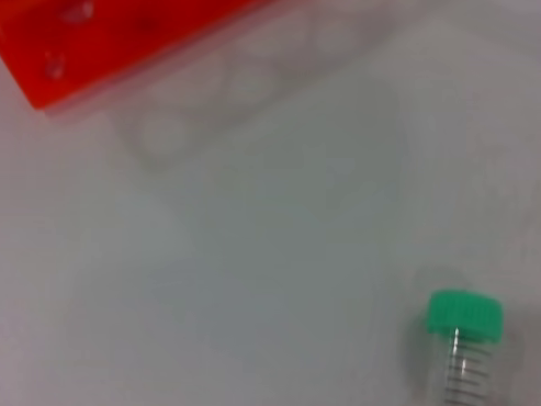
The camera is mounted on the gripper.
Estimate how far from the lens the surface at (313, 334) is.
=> Somewhere near 24.4 cm.
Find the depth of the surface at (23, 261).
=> Its depth is about 24.8 cm.
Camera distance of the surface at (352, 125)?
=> 27.4 cm from the camera.
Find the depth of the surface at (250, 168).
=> Depth: 26.6 cm.
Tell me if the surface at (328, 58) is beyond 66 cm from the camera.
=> No
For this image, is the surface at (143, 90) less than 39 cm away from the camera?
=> Yes
